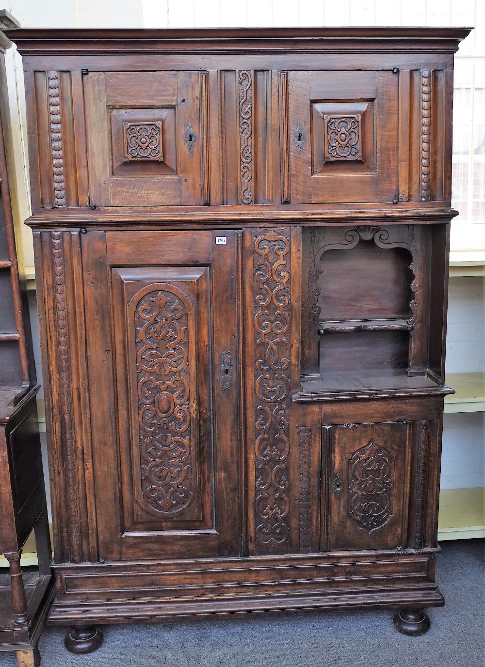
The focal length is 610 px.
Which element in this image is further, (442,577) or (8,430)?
(442,577)

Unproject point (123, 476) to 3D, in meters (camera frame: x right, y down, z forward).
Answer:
(-0.47, 0.57, 2.39)

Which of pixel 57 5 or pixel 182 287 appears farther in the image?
pixel 57 5

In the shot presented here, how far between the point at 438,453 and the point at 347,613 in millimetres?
861

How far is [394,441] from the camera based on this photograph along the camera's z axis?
2.46 metres

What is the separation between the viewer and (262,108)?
2207mm

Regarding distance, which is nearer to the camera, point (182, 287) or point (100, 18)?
point (182, 287)

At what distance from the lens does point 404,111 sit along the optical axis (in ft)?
7.37

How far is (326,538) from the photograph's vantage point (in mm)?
2480

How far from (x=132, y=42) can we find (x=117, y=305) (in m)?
0.94

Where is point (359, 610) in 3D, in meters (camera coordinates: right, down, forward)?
(0.48, 1.15, 2.51)

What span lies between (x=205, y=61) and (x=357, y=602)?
219cm

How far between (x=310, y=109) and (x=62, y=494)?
5.72ft

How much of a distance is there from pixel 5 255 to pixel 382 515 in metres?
1.91

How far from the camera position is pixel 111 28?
2.03 m

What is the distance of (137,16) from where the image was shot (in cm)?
287

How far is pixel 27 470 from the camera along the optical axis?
2494 mm

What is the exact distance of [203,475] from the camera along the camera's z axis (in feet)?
7.91

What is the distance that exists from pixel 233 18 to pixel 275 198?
1293 millimetres

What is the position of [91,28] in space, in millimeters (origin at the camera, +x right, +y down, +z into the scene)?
(-520, -1049, 2086)

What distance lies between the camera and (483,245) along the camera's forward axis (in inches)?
131
